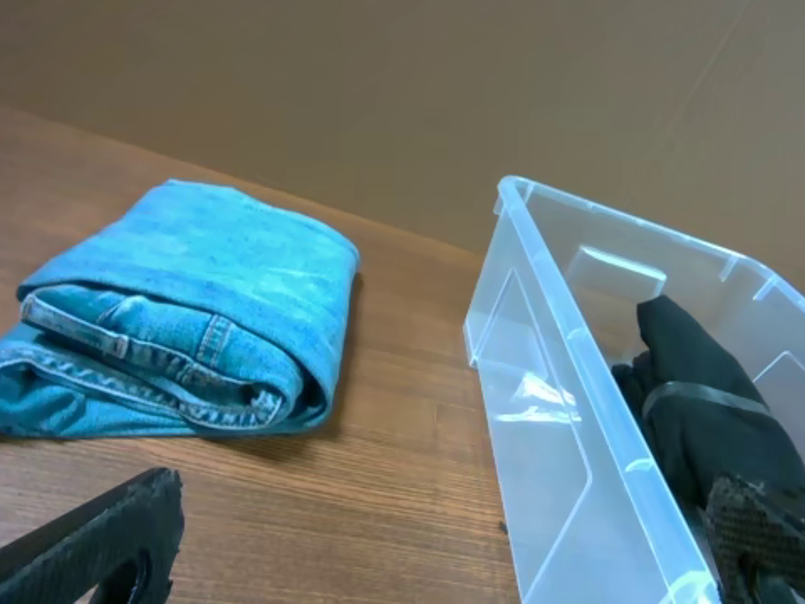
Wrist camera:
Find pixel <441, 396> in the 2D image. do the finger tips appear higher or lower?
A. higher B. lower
B. lower
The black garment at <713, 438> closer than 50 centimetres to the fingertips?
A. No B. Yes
B. Yes
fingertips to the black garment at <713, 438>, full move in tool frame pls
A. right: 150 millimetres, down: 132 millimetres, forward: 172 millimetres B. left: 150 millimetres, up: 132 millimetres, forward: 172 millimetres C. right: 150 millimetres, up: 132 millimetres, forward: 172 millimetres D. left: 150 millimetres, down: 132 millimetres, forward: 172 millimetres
A. right: 150 millimetres, down: 132 millimetres, forward: 172 millimetres
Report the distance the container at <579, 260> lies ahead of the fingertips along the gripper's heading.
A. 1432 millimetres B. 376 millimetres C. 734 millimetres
B. 376 millimetres
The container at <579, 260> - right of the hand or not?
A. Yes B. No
A. Yes
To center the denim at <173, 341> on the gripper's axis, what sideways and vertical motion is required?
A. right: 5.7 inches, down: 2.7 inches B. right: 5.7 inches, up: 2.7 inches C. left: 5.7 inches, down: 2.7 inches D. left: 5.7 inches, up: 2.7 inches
C. left: 5.7 inches, down: 2.7 inches
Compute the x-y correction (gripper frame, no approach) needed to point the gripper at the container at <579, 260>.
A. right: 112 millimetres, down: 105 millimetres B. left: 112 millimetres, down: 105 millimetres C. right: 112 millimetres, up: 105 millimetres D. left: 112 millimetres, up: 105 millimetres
A. right: 112 millimetres, down: 105 millimetres
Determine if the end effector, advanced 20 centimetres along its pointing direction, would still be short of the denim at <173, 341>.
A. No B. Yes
A. No
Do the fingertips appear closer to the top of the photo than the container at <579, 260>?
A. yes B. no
B. no
